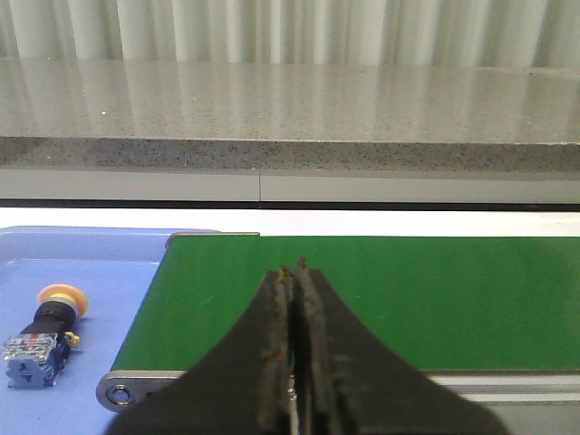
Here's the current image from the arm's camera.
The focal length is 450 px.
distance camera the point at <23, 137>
Looks like 0.503 m.
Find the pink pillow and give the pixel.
I can't find the pink pillow in this picture.
